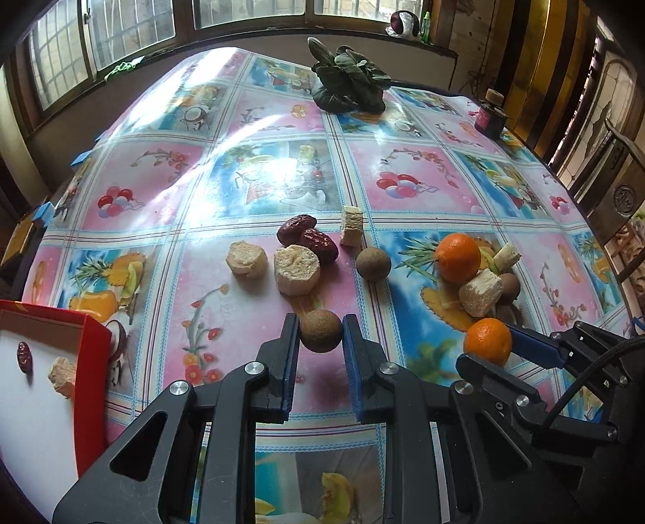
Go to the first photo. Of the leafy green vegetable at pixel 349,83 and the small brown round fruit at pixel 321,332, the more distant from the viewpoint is the leafy green vegetable.
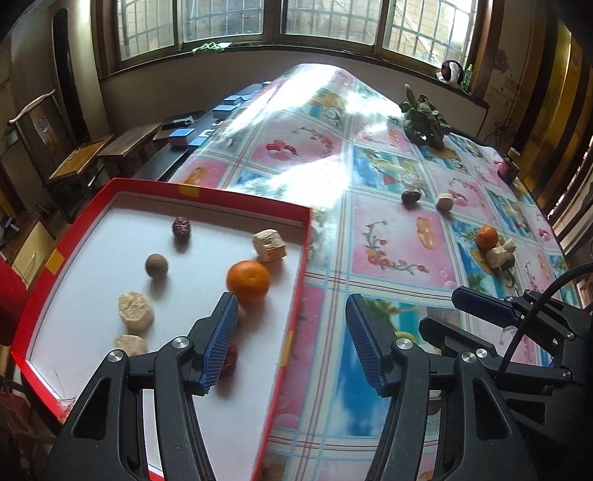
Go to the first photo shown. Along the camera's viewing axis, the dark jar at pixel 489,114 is 306 mm out.
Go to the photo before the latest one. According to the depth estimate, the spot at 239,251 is 158 mm from the camera.
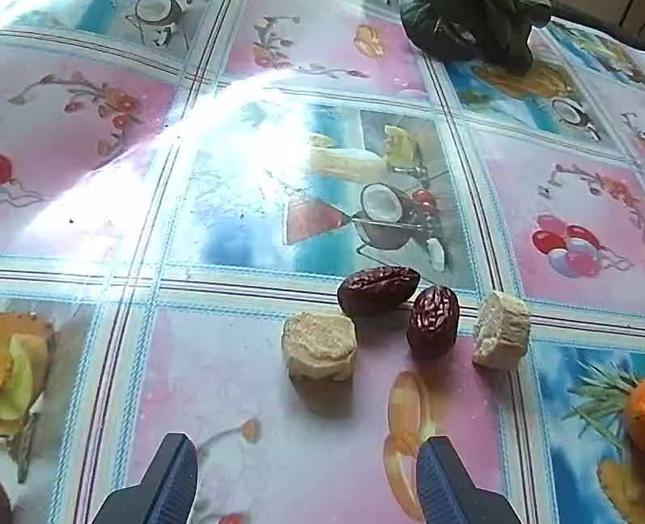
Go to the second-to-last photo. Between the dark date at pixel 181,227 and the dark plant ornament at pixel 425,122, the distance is 519 mm.
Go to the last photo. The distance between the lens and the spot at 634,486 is 157 mm.
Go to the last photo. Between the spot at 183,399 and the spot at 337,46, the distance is 266 mm.
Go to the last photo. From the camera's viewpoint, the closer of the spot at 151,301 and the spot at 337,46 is the spot at 151,301.
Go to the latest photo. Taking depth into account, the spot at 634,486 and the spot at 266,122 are 244 mm apart.
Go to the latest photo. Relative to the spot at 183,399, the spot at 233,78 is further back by 122 mm.
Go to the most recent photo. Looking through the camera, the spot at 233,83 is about 276 mm away.
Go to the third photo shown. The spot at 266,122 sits 256 mm from the camera.
